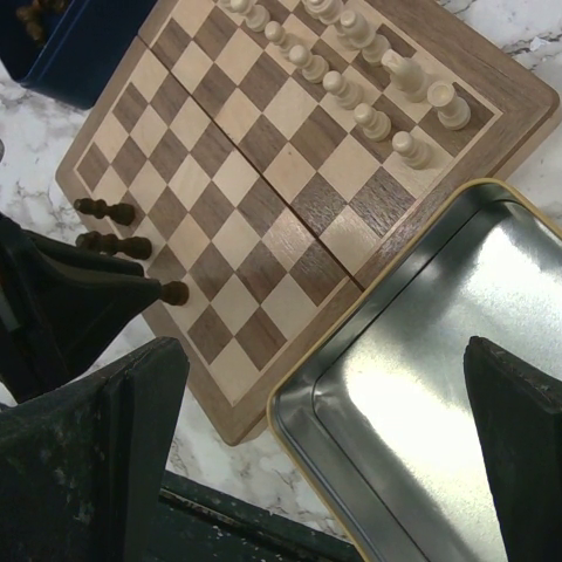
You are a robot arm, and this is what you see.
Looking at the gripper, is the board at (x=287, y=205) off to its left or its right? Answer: left
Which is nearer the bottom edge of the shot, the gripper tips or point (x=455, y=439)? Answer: point (x=455, y=439)
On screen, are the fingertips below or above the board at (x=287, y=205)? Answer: below
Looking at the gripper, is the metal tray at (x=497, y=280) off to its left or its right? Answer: right
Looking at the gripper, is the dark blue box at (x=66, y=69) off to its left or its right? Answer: left
